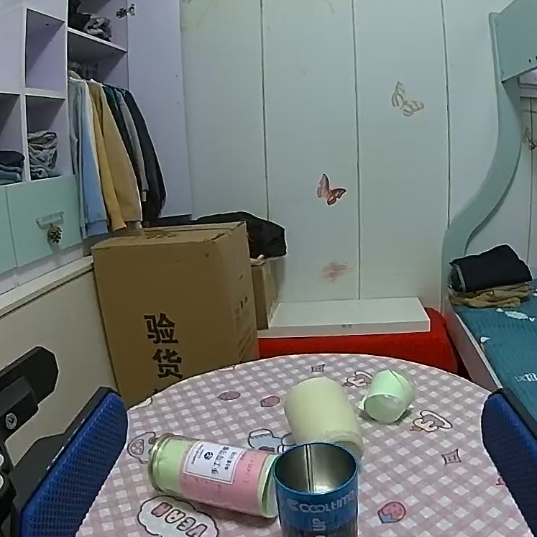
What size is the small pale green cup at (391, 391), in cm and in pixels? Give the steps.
Physical size ≈ 7.0 cm
Endpoints: (376, 422), (401, 373)
Apparent size = √((401 − 376)² + (422 − 373)²) = 55 px
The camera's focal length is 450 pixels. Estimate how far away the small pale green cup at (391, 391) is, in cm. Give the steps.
Distance from the camera = focal length × physical size / apparent size = 450 × 7.0 / 55 = 57.3 cm
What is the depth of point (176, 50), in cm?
172.7
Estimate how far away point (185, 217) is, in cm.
191.6
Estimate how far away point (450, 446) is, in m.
0.481
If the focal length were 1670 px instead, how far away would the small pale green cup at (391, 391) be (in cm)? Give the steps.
Distance from the camera = focal length × physical size / apparent size = 1670 × 7.0 / 55 = 212.5 cm
